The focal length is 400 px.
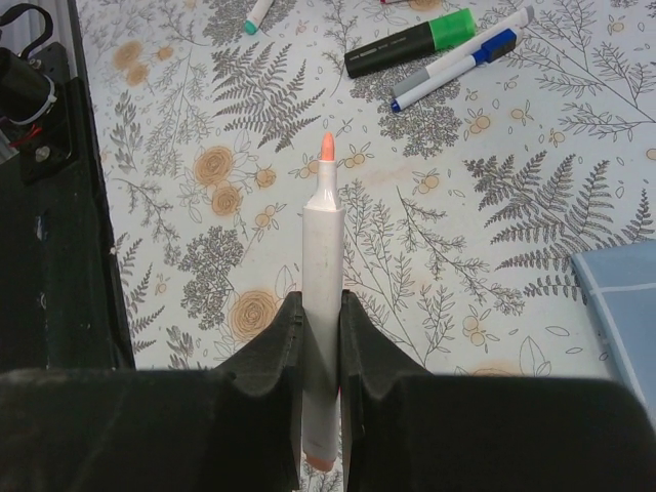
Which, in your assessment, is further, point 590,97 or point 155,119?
point 155,119

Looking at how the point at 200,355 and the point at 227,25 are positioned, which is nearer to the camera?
the point at 200,355

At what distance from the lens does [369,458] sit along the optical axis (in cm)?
6.0

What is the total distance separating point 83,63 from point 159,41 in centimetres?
10.9

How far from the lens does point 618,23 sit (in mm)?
290

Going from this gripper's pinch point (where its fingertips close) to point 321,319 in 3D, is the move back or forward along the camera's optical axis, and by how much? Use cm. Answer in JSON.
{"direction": "back", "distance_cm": 2.9}

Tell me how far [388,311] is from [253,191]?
0.153 metres

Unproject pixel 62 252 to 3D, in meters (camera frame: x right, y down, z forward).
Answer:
(-0.256, 0.002, 0.384)

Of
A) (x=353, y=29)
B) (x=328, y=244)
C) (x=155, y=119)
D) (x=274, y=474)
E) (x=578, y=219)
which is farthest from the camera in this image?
(x=155, y=119)

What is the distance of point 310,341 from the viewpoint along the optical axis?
121 mm

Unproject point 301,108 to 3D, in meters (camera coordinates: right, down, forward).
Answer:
(-0.023, -0.125, 0.352)

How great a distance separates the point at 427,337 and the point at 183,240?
216 mm

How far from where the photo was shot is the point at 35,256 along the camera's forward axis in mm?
393

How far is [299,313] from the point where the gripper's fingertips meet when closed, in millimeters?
30

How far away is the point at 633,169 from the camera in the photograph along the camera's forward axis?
0.255 meters

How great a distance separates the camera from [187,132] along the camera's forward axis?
385 mm

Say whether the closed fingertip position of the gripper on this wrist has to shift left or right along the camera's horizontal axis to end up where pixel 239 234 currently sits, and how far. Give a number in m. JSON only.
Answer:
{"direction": "left", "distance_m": 0.071}

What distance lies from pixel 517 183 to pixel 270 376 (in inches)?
9.98

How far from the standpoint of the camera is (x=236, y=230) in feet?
1.086

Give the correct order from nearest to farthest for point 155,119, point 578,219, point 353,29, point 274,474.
point 274,474 < point 578,219 < point 353,29 < point 155,119

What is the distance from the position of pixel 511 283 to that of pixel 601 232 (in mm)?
63

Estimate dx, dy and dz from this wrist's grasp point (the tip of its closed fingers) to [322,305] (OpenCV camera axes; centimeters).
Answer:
(0.0, -0.3, -3.0)

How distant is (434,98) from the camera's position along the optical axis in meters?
0.316

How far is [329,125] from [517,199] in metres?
0.159

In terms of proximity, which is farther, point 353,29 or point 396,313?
point 353,29

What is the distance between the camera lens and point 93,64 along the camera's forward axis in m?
0.470

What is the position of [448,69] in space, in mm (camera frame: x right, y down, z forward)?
(93, -141, 311)
